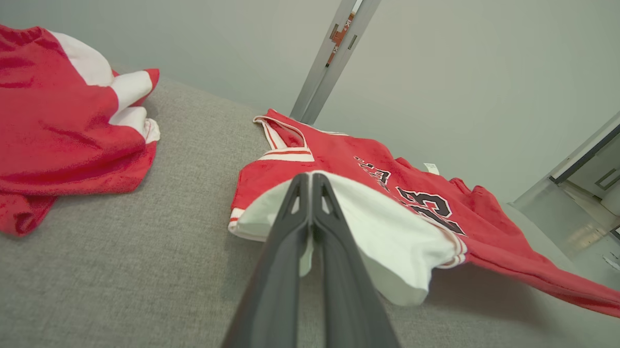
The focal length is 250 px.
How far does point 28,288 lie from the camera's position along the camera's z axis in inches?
4.61

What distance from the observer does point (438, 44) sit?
2.035 ft

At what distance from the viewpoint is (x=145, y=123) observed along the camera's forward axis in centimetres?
21.7

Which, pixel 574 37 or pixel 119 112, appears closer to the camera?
pixel 119 112

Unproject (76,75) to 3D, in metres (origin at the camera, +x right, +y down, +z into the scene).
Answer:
(-0.235, -0.099, 0.234)

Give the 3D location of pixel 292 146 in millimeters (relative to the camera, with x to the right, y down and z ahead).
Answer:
(-22, -35, 311)

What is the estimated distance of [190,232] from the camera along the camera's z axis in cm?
17.8

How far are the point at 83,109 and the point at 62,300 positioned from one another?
124 mm

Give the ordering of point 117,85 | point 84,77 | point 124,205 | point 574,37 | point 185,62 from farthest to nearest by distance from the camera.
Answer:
point 574,37, point 185,62, point 84,77, point 117,85, point 124,205

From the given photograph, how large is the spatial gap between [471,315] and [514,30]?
0.72m

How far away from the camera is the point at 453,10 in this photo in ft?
1.88

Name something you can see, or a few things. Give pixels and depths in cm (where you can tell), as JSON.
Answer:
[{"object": "garment", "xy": [379, 228]}, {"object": "grey metal post", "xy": [333, 53], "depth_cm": 61.5}]

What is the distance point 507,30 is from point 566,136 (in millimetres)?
518

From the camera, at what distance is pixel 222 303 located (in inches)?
6.11

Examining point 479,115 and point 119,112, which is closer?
point 119,112

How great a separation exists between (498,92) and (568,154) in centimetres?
47.3

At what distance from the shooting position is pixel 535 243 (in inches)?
18.90

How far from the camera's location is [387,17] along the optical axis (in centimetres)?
57.3
